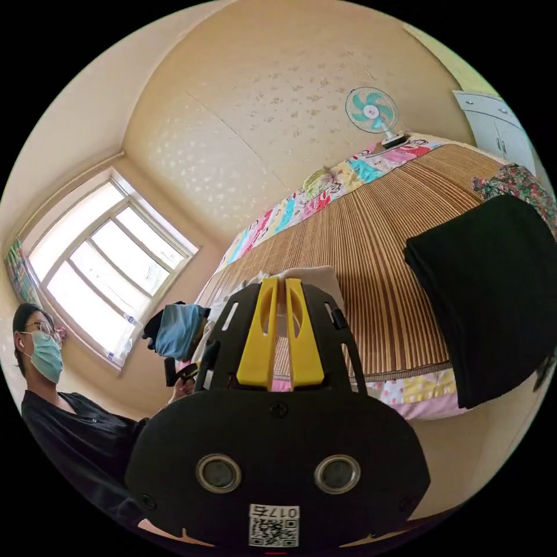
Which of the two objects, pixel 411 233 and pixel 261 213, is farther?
pixel 261 213

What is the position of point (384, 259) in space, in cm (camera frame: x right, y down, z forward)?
(28.6, -6.5, 38.2)

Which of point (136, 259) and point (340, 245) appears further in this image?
point (136, 259)

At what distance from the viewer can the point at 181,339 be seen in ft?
2.623

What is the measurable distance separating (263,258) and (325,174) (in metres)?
0.898

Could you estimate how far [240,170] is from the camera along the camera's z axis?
1545 mm

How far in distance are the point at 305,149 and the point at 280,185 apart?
0.478 metres

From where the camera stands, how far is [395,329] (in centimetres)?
26.8

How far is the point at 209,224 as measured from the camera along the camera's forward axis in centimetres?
220.2

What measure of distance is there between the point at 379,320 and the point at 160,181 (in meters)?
2.939

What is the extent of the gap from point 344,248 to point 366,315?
27.6cm

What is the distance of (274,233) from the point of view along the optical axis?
45.57 inches

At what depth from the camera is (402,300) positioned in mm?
289

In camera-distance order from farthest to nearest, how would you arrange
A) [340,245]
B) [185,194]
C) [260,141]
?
[185,194]
[260,141]
[340,245]

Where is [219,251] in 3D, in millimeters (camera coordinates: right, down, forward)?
(-920, -501, 2402)

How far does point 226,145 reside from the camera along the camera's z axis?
1335 mm

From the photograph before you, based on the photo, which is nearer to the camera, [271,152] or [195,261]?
[271,152]

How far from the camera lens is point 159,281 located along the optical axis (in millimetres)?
1871

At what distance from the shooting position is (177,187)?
1.806 metres

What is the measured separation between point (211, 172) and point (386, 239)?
2048mm

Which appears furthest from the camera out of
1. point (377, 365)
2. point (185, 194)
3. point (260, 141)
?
point (185, 194)

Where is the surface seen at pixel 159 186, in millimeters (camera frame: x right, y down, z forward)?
(-1818, -1483, 1825)

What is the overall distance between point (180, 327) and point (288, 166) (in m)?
1.701
